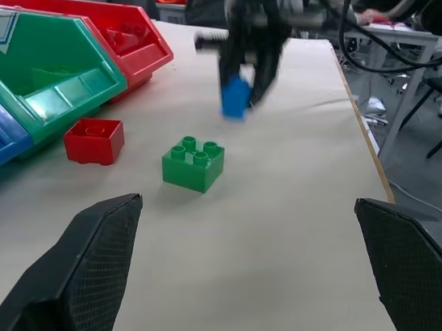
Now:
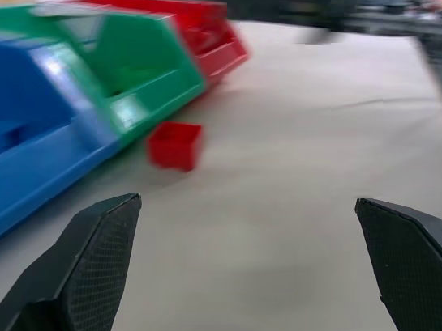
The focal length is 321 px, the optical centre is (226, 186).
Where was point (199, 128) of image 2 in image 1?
[119, 124]
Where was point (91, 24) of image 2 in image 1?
[5, 24]
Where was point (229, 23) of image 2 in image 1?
[151, 24]
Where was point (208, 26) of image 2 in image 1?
[130, 27]
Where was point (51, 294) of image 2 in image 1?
on the gripper
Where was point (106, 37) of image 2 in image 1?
[21, 36]
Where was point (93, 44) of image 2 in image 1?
[8, 44]
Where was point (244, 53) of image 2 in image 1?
[167, 53]
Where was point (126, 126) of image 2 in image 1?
[40, 122]
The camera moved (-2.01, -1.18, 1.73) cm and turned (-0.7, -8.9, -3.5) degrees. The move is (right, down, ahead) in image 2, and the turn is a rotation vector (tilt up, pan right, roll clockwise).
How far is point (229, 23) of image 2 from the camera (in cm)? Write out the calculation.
Match in image 1: (151, 24)
Lens distortion: small
With the camera's turn undone = (151, 24) rotated by (0.7, 8.9, 3.5) degrees = (212, 20)
Shift in x = 212 - 229 = -17 px
Pixels from centre = 212 - 226 = -14 px
Depth = (focal length · move right - pixels from centre · move ahead) / shift = (321 · (-2.01) - (-14) · 1.73) / (-17) = (-645.21 - (-24.22)) / (-17) = -620.99 / (-17) = 36.5 cm
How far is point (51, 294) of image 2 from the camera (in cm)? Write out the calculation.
Match in image 1: it moves with the camera, so can't triangulate
Estimated depth ≈ 5.6 cm
